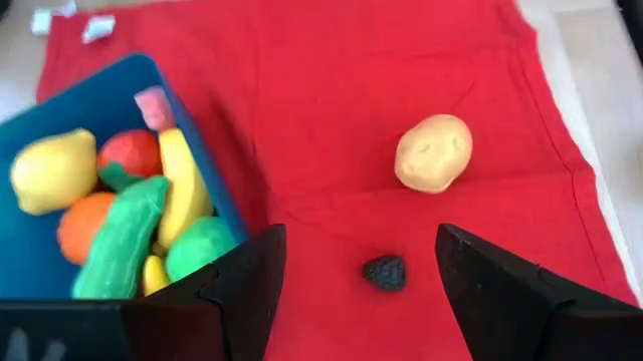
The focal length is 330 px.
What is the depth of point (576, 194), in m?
0.211
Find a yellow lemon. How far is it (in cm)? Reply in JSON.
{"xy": [53, 170], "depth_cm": 20.7}
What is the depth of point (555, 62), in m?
0.252
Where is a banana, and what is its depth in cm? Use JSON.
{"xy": [183, 196], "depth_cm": 21.3}
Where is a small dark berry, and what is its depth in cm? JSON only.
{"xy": [384, 271], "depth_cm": 19.6}
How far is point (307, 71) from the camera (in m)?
0.277
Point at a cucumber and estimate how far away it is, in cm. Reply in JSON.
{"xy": [126, 236], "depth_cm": 19.0}
